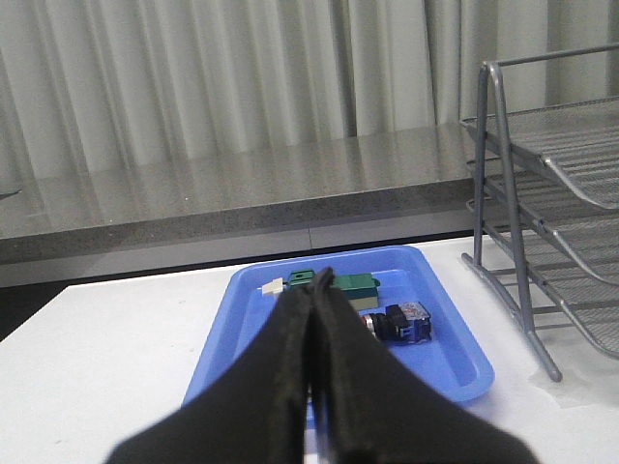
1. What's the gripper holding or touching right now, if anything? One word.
Unclear
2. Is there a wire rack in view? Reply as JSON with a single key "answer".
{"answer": "yes"}
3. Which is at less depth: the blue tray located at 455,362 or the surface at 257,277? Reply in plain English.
Looking at the blue tray located at 455,362 and the surface at 257,277, the camera sits closer to the blue tray located at 455,362.
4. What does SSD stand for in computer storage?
Solid-state drive
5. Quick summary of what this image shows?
A dark, blurry gripper points at a blue tray with a few small green, dark and pale objects in it, on a white surface with a metal wire rack to the right and a pale curtain behind.
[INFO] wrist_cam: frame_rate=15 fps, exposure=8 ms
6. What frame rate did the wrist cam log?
15 fps
